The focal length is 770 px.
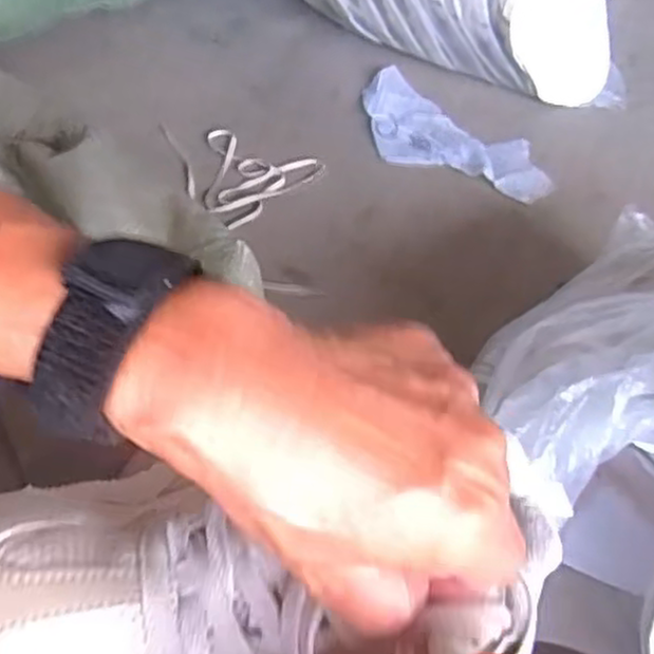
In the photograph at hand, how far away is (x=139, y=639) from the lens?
0.257 meters

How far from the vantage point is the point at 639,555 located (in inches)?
25.84

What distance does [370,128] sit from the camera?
103.4 centimetres

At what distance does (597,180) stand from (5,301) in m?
0.851

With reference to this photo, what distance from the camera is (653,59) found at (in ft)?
3.349

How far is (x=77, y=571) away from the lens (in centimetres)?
26.1

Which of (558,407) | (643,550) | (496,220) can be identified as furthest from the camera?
(496,220)

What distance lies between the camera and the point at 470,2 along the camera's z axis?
0.936m

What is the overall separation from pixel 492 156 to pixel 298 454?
0.819m

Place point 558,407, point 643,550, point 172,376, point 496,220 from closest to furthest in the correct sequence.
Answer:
point 172,376 → point 558,407 → point 643,550 → point 496,220

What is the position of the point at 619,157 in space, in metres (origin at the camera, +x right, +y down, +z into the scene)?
(0.365, -0.211, 0.941)

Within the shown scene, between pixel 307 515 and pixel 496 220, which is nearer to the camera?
pixel 307 515

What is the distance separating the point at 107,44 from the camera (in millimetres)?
1162

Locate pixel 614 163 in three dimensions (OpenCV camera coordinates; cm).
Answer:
(35.5, -20.3, 93.3)

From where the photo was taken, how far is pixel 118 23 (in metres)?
1.187

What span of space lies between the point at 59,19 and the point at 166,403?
112.7 cm

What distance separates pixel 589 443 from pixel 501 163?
51.4 cm

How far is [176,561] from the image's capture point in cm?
27.2

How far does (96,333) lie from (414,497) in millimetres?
92

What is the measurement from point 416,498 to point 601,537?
1.738ft

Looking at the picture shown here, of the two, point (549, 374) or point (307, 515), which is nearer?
point (307, 515)

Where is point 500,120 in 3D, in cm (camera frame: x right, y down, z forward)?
(23.7, -28.2, 103.0)
